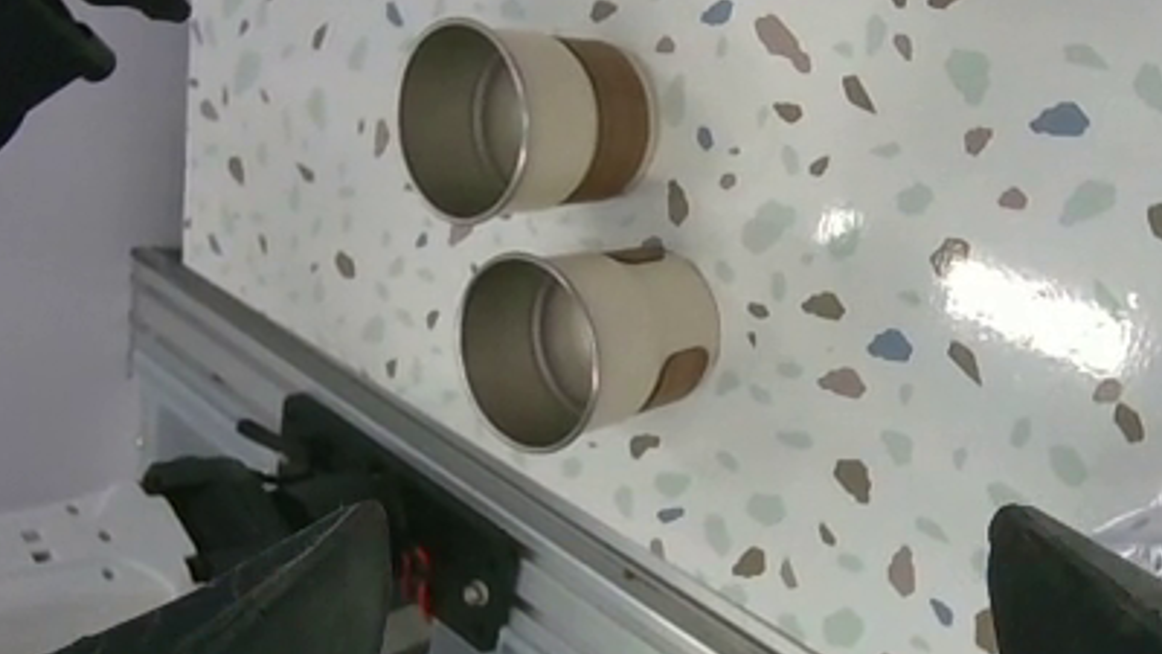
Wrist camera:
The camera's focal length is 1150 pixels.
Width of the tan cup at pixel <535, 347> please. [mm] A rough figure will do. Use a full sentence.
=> For the tan cup at pixel <535, 347>, the width is 67 mm.
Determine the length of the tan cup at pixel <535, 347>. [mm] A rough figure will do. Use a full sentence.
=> A ruler laid along the tan cup at pixel <535, 347> would read about 105 mm.
